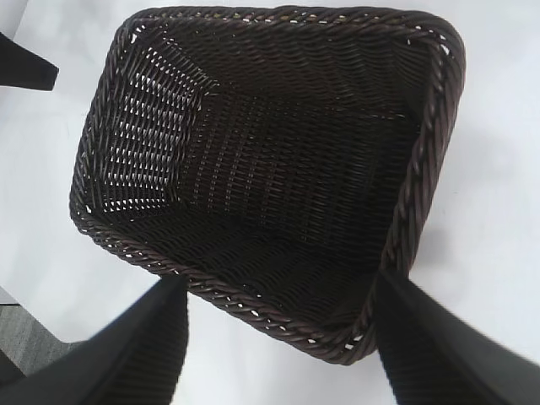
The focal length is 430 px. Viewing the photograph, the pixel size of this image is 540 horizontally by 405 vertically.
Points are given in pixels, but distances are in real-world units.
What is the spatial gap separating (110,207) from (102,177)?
29 millimetres

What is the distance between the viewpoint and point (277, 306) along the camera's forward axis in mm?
252

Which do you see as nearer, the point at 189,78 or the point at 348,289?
the point at 348,289

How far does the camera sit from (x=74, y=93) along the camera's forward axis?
1.921 ft

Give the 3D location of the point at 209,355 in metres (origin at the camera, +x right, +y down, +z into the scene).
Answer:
(-0.064, 0.154, 0.401)

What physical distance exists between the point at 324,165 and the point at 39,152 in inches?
17.34

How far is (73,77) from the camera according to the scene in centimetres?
59.4

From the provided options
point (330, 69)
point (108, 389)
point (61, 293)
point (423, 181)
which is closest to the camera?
point (108, 389)

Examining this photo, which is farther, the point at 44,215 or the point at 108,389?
the point at 44,215

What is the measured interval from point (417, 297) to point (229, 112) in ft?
1.20

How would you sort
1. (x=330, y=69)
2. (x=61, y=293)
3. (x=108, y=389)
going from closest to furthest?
(x=108, y=389) < (x=330, y=69) < (x=61, y=293)

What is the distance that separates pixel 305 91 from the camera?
0.38 metres

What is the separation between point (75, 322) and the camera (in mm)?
498

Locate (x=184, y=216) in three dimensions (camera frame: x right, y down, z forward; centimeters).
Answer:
(-9.0, 2.2, 40.9)

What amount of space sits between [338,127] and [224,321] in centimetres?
21.0

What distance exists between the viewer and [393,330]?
10.3cm

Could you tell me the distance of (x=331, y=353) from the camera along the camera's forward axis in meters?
0.22

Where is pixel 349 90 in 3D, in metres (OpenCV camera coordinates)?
(0.060, -0.084, 0.346)

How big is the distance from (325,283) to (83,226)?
0.680 feet

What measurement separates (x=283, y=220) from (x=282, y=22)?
0.550 feet

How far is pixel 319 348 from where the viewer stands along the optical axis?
226 millimetres

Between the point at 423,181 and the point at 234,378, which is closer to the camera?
the point at 423,181

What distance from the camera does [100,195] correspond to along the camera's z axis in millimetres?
383
